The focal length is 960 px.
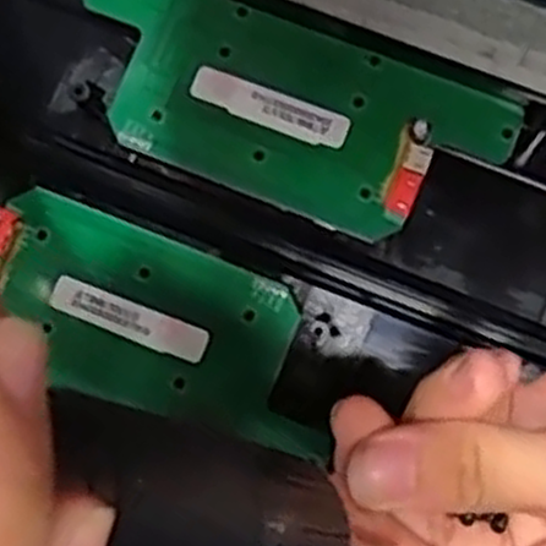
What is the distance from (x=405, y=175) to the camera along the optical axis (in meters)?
0.277

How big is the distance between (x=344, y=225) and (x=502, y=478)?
9.9 centimetres

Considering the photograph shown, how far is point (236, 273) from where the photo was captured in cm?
29.1

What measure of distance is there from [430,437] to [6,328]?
5.14 inches

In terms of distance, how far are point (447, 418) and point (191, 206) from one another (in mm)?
118

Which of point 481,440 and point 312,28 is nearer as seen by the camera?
point 481,440

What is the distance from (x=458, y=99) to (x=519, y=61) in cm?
2.9

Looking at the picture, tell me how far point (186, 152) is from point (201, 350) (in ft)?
0.195

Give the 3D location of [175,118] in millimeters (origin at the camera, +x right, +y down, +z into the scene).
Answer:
(-29, -47, 290)

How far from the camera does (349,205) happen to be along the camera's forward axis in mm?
283

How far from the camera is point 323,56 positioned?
289mm

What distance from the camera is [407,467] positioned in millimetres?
215

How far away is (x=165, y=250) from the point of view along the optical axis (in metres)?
0.292

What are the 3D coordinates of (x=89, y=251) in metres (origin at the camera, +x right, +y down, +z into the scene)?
(-0.055, -0.007, 0.290)

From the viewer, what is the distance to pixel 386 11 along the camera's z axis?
30.1cm

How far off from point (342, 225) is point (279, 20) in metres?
0.067

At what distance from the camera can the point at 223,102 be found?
28.9cm

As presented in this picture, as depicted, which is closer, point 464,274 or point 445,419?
point 445,419

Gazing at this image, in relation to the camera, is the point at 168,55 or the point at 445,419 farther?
the point at 168,55

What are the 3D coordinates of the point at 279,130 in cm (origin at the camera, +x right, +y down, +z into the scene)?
(0.2, -4.3, 28.7)

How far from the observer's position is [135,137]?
29.0cm
